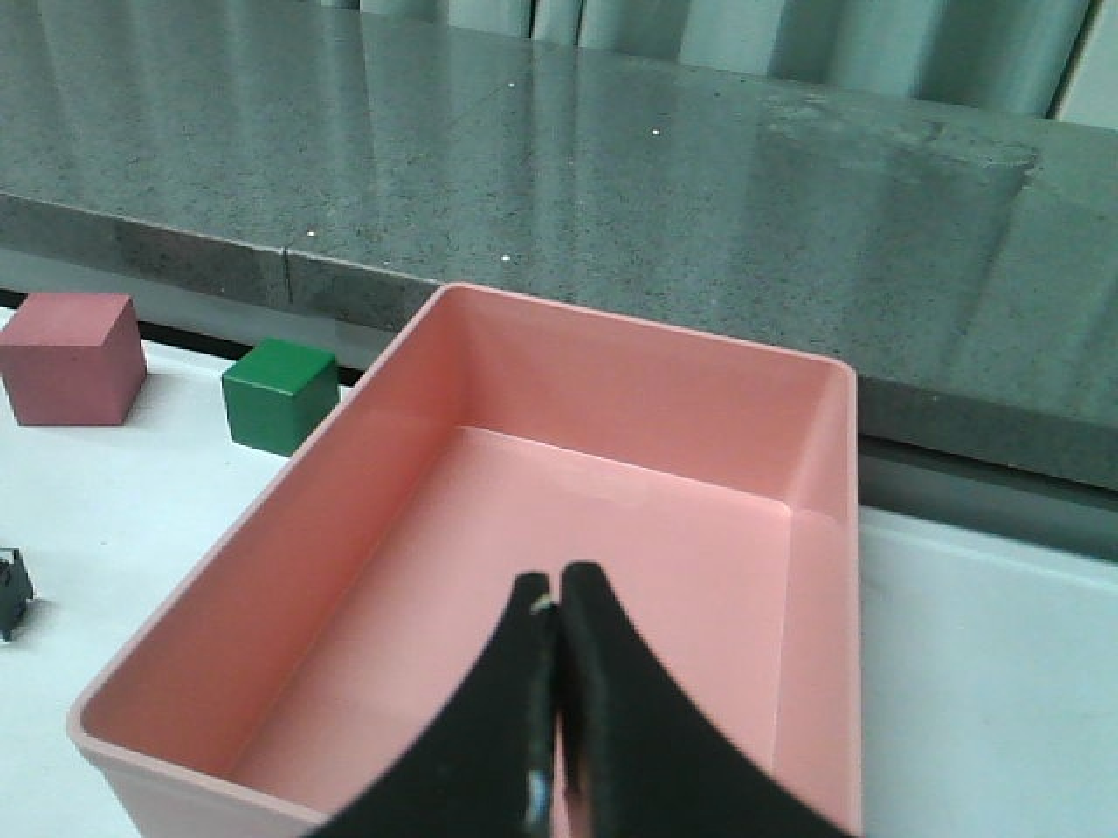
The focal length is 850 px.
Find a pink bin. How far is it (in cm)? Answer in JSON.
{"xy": [526, 435], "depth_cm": 53.3}
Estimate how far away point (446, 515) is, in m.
0.473
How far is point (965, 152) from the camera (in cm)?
81.7
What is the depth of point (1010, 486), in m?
0.490
